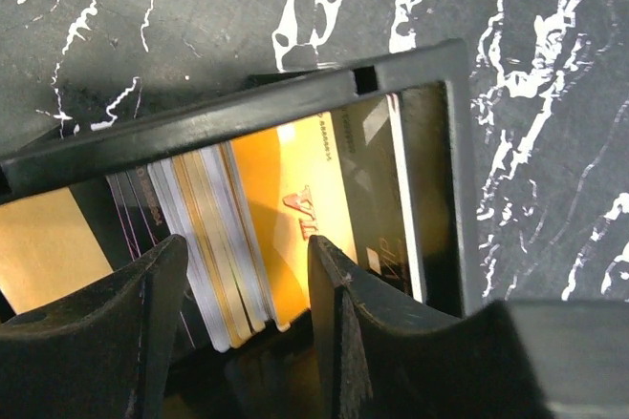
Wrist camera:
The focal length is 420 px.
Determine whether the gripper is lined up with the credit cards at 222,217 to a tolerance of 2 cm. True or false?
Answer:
true
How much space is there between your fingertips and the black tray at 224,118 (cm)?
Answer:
6.3 cm
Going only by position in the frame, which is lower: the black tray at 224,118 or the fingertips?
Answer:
the fingertips
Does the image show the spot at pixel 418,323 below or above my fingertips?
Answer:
below
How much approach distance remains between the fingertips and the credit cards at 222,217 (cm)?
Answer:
1.2 cm
